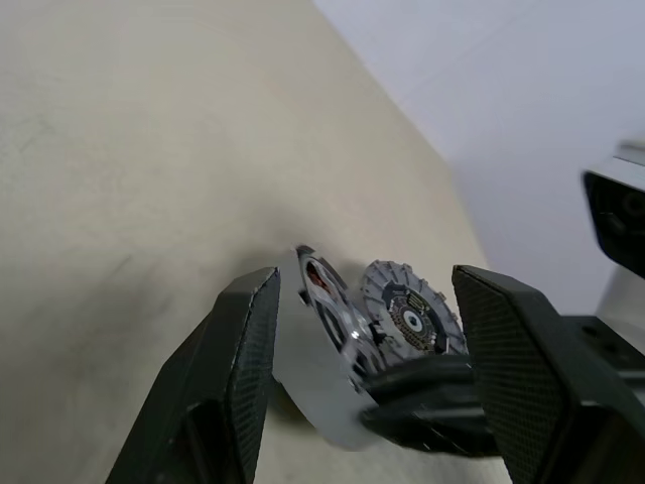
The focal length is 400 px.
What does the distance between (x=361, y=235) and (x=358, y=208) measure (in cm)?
2.4

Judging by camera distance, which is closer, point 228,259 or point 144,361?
point 144,361

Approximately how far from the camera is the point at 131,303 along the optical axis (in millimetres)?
119

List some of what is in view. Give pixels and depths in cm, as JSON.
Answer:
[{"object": "lid", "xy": [412, 319], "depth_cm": 20.0}]

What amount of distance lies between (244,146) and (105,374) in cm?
12.9

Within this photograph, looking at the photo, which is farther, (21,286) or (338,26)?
(338,26)

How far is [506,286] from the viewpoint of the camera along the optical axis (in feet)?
0.268

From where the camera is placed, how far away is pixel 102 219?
123mm

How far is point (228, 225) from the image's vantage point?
169 millimetres

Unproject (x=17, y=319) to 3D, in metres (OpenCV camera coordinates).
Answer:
(-0.073, 0.018, 0.095)

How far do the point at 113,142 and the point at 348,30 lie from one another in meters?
0.498

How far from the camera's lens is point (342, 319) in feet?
0.507

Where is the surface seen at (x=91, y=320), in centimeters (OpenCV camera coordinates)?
(-6.3, 2.0, 10.8)

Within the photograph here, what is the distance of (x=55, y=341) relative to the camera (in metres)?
0.099

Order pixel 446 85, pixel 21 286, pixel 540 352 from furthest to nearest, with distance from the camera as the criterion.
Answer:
1. pixel 446 85
2. pixel 21 286
3. pixel 540 352

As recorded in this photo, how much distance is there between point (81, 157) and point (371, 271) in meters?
0.133

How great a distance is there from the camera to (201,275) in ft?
0.477

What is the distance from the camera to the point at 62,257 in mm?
109
